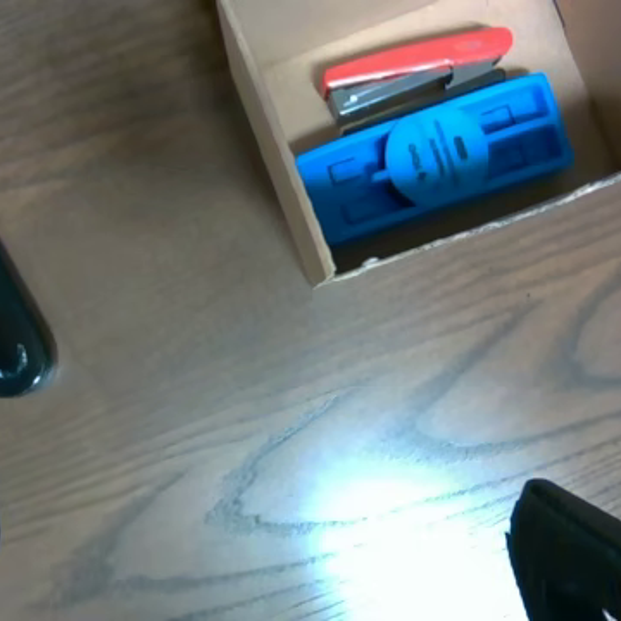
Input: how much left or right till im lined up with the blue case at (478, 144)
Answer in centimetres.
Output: Should be 12.1cm right.
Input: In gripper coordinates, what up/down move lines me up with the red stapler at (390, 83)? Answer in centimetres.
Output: The up/down move of the end effector in its own frame that lines it up with the red stapler at (390, 83) is 5.0cm up.
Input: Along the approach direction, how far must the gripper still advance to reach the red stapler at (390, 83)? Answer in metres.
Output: About 0.256m along the axis.
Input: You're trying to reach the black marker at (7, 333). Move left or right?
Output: It's left for the black marker at (7, 333).
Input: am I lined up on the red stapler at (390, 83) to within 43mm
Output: Nope
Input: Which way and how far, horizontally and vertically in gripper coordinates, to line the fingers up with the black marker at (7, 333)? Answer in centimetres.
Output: It's 13.3cm left and 7.5cm down in the gripper's frame.
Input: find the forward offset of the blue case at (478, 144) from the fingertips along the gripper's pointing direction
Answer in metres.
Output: 0.229m forward.
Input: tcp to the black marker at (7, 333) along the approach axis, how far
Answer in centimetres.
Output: 20.2cm forward.
